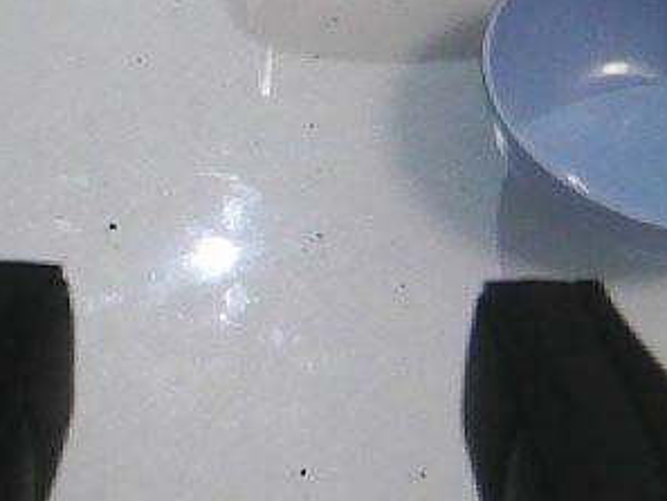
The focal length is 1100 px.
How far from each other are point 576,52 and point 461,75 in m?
0.047

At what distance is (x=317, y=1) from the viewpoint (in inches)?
18.68

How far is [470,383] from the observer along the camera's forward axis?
0.375 feet

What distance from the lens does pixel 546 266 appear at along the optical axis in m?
0.407

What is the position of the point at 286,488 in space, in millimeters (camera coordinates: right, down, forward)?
(-15, 74, 363)

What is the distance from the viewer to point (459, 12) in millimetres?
472

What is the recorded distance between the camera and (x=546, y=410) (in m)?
0.095

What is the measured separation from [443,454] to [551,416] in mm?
280

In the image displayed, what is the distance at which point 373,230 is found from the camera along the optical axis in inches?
16.26

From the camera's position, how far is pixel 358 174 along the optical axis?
1.399 ft

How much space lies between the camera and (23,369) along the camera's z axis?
0.097 metres

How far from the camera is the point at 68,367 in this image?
0.116 metres

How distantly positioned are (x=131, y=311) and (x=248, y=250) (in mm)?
47

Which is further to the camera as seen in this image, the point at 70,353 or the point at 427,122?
the point at 427,122

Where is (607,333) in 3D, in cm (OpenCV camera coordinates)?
(2.5, 0.7, 10.5)

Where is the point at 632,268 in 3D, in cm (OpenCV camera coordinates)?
(10.7, 0.6, 40.7)

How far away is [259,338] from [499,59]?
133mm

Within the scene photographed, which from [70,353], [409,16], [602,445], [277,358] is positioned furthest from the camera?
[409,16]

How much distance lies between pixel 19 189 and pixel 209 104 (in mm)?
82

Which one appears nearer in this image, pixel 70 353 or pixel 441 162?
pixel 70 353

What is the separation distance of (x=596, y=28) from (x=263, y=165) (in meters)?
0.142

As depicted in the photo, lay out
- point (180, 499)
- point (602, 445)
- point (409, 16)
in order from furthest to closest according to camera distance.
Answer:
point (409, 16)
point (180, 499)
point (602, 445)

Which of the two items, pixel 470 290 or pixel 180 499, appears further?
pixel 470 290
